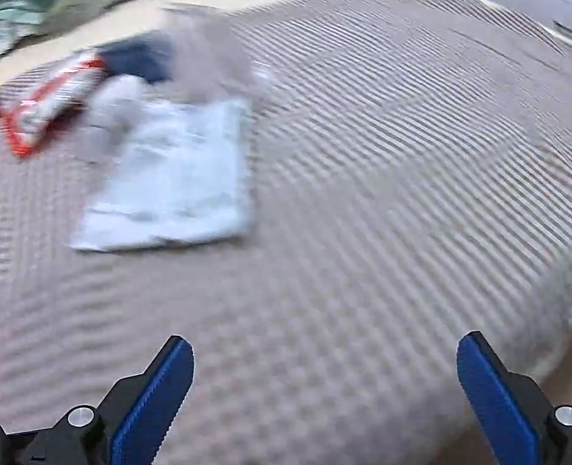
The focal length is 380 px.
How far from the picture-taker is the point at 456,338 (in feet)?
0.656

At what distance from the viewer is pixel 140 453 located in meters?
0.071

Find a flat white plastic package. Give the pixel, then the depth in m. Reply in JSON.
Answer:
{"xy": [172, 180], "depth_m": 0.279}

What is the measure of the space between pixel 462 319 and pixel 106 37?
86.7cm

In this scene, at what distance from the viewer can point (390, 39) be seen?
1.798ft

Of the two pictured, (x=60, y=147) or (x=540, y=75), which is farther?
(x=540, y=75)

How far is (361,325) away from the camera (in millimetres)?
207

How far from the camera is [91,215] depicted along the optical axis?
10.34 inches

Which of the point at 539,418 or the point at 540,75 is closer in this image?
the point at 539,418

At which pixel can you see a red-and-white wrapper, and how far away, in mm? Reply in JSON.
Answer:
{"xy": [49, 100], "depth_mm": 341}

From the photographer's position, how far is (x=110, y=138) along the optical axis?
1.072 ft

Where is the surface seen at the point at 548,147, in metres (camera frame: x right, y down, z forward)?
(0.285, -0.096, 0.333)

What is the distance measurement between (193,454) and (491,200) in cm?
28.1

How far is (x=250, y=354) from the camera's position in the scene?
19.8 centimetres

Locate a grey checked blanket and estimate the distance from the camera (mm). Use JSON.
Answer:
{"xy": [389, 170], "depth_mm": 303}

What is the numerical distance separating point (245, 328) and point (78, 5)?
1058 mm

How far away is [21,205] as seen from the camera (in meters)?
0.290

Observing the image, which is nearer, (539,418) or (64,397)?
(539,418)

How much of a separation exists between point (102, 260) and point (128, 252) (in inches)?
0.80

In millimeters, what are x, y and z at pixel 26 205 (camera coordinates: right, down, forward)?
(-243, -26, 289)
